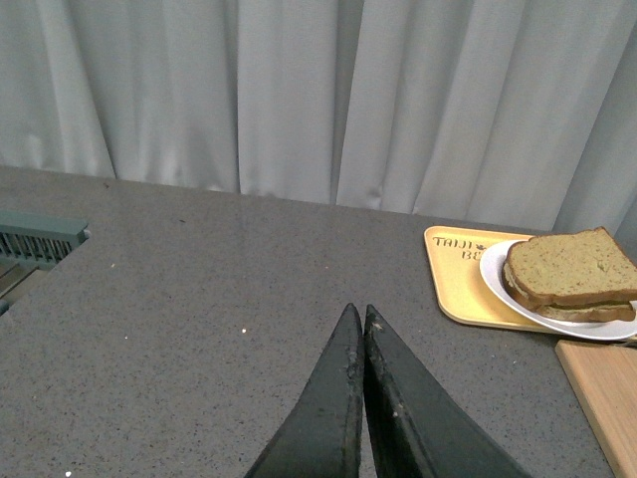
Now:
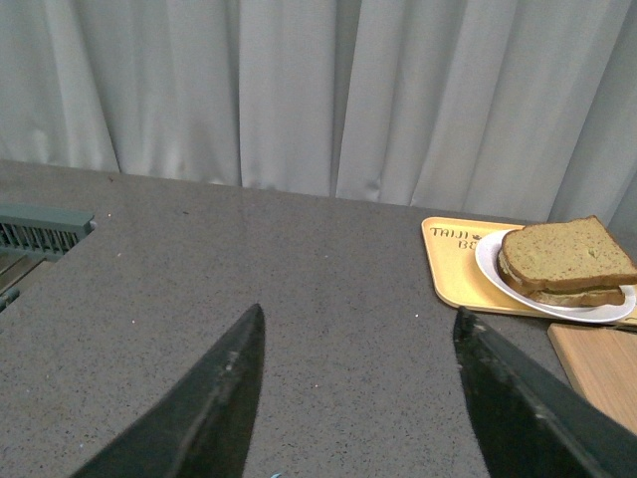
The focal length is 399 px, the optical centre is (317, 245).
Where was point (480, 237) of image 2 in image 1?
[484, 247]
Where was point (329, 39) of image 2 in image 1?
[330, 44]
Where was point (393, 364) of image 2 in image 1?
hidden
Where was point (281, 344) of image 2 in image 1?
[279, 361]
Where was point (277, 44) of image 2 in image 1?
[276, 48]
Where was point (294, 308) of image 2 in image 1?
[292, 322]
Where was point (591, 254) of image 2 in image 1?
[600, 268]
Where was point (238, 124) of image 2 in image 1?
[236, 130]
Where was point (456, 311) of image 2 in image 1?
[460, 326]
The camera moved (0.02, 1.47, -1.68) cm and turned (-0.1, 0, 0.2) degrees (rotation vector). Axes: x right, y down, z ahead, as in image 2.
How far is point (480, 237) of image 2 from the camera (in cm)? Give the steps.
In image 1: (484, 247)
Lens distortion: small
With the camera's turn undone = (484, 247) rotated by (0.1, 0, -0.2) degrees = (484, 246)
Shift in y = 246 - 237 = 9 px, too small to triangulate
Depth: about 66.9 cm
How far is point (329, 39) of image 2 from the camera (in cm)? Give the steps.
In image 1: (330, 44)
Lens distortion: small
With the camera's turn undone = (330, 44) rotated by (0.1, 0, -0.2) degrees = (329, 43)
Shift in y = 43 - 39 = 4 px, too small to triangulate
Depth: about 60.9 cm
